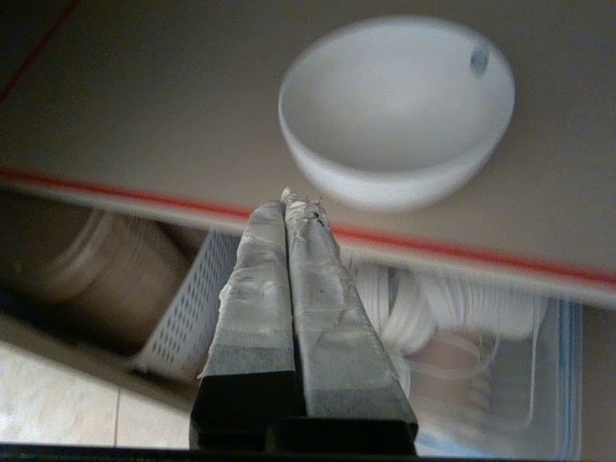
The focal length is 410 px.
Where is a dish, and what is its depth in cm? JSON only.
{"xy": [395, 110], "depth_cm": 27.0}
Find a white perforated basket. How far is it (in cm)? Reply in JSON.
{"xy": [184, 308], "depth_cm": 54.6}
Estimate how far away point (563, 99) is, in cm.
26.3
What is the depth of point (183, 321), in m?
0.559
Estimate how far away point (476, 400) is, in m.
0.372
